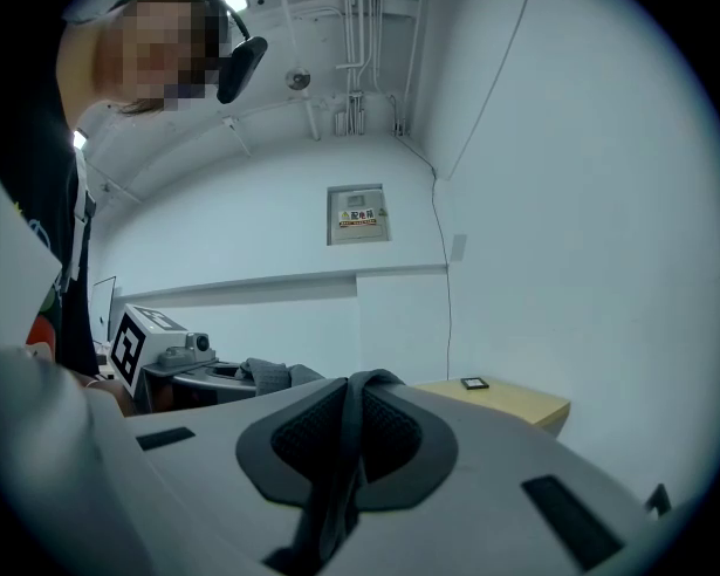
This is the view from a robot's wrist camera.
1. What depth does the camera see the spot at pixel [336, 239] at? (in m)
1.255
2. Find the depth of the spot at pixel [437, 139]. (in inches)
45.2
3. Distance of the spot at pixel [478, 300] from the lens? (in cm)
96.7
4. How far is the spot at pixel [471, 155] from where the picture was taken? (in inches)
32.9
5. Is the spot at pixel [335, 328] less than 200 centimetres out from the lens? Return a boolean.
True
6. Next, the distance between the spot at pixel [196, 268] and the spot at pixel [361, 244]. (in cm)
145.6
